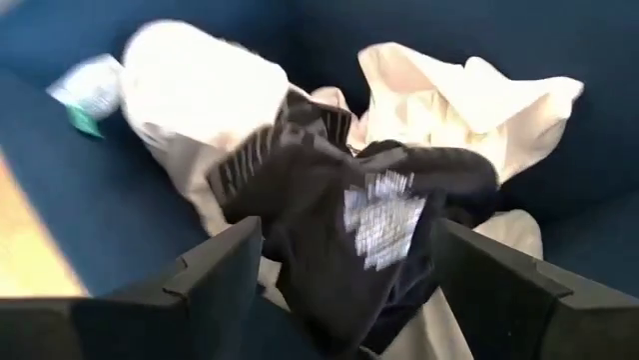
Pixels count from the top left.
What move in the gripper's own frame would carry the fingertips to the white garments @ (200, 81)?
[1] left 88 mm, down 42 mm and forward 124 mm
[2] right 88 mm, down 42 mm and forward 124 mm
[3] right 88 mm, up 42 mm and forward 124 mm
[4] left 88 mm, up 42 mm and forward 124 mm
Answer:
[4]
